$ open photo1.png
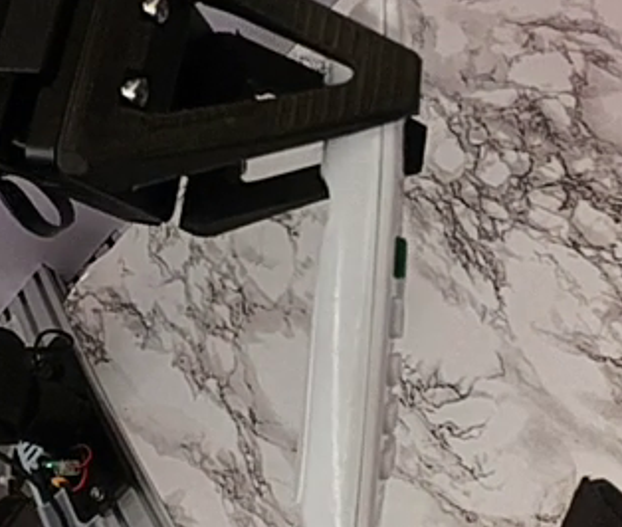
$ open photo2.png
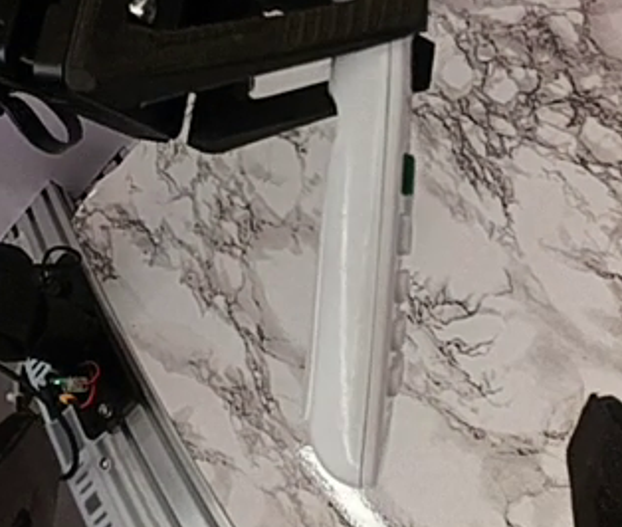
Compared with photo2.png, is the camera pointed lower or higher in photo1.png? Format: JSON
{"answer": "higher"}
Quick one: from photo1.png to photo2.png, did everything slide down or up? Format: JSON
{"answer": "up"}
